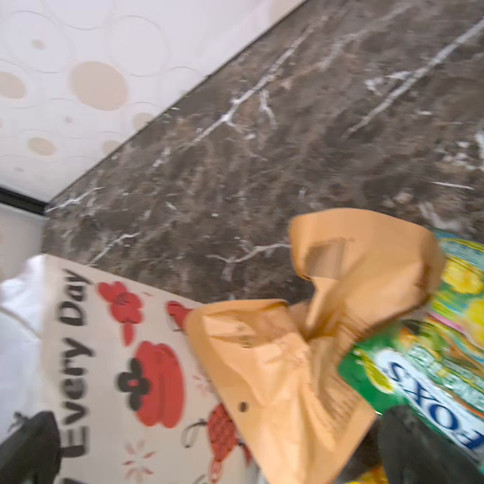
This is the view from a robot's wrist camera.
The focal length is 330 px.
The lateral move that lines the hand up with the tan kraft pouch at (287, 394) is 0.053 m right.
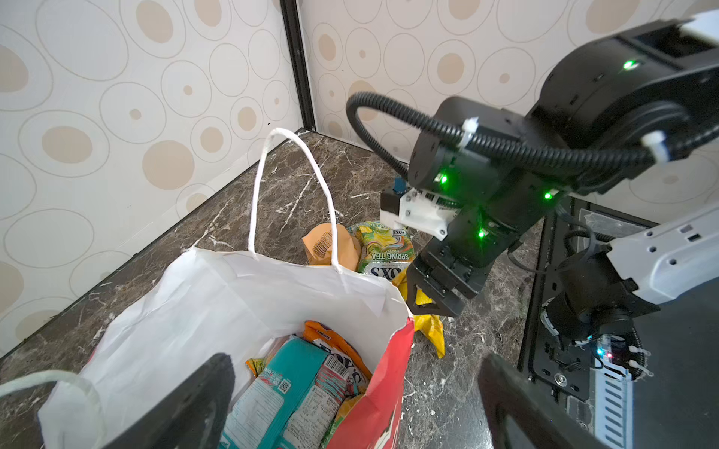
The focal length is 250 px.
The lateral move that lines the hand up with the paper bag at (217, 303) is 0.149 m left.
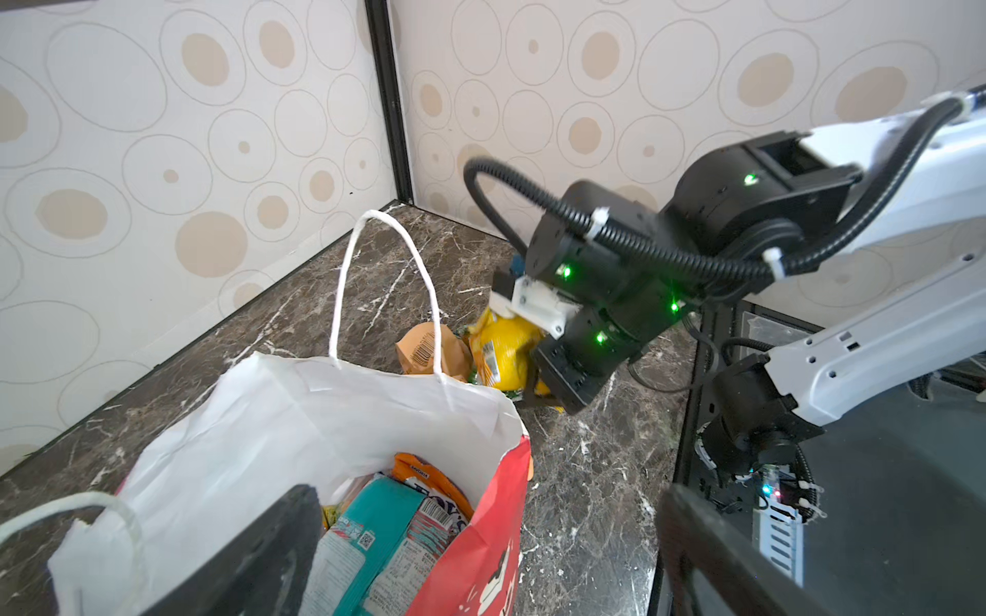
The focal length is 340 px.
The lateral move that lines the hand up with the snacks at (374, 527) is 0.108 m left.
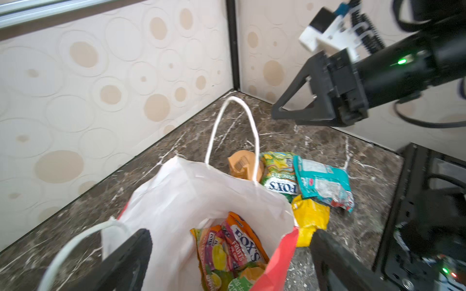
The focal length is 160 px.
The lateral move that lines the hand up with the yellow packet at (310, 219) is 0.172 m right.
